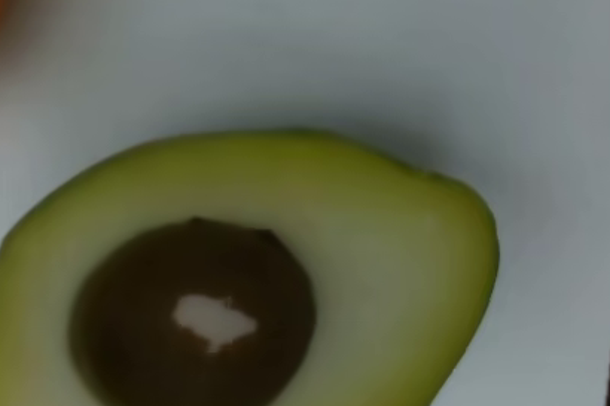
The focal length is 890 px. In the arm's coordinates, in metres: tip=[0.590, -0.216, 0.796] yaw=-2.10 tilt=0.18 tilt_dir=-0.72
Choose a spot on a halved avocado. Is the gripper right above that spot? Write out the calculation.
Halved avocado: at (231, 314)
Going straight down, the gripper lands at: (252, 307)
Gap right in the picture ≈ -0.003 m
Gap up in the picture ≈ -0.002 m
Picture right, in the arm's axes = (cos(yaw), sin(yaw)) = (cos(-2.10), sin(-2.10)) = (-0.505, -0.863)
Picture up, in the arm's axes = (-sin(yaw), cos(yaw)) = (0.863, -0.505)
Move = gap right × picture right + gap up × picture up = -0.003 × (-0.505, -0.863) + (-0.002) × (0.863, -0.505) = (0.000, 0.004) m
Goal = tip + move = (0.590, -0.216) + (0.000, 0.004) = (0.590, -0.212) m
Length of the move = √(0.000² + 0.004²) = 0.004 m
Lined up (within 0.02 m)? 0.004 < 0.02, so yes
